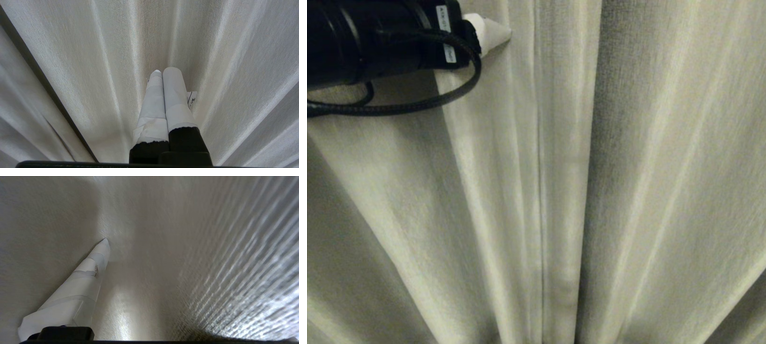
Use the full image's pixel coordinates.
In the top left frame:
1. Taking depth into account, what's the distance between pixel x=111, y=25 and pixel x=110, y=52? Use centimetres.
2.0 cm
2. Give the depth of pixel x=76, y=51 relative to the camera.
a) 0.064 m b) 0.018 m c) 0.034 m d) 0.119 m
d
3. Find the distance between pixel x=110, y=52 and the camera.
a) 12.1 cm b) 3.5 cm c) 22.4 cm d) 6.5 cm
a
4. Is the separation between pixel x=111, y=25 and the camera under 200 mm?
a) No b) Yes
b
